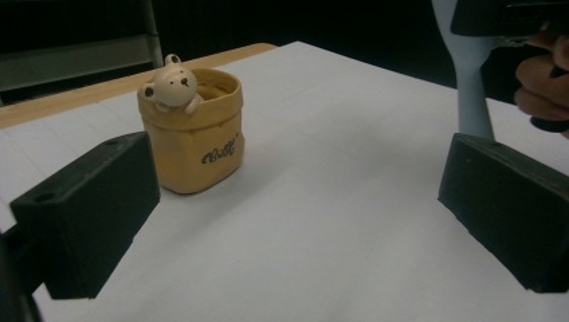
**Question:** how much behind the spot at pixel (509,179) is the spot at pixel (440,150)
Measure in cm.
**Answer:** 25.4

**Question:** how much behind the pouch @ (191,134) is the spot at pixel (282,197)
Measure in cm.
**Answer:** 3.7

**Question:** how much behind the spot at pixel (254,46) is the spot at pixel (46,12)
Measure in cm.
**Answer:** 63.6

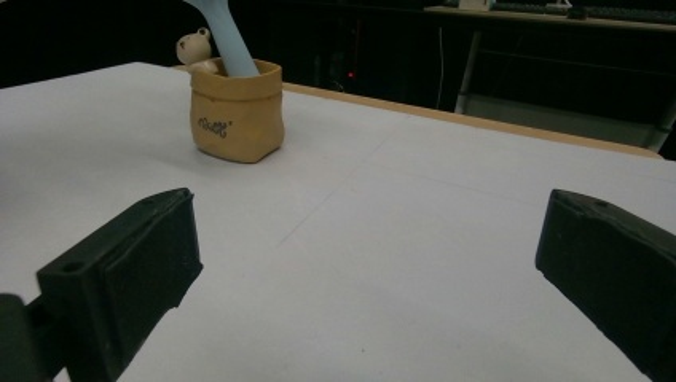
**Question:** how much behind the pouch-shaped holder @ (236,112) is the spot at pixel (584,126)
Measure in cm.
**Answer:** 116.5

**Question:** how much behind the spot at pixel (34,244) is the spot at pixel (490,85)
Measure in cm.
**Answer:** 135.1

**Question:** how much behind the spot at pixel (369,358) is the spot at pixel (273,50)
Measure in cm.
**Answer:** 138.4

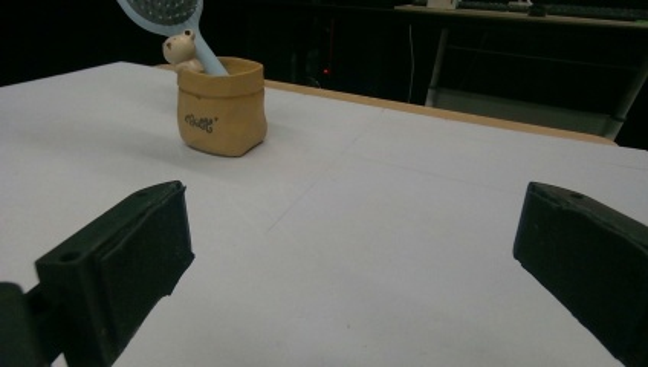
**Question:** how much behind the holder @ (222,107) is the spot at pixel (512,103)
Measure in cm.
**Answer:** 123.3

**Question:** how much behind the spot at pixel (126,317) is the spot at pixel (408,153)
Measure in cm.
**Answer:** 26.7

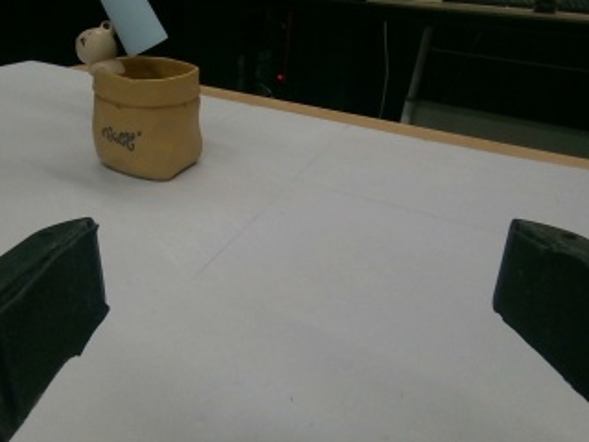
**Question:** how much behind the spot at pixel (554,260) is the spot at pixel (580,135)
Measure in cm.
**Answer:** 139.4

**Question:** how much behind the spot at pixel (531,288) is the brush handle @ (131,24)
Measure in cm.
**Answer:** 17.6

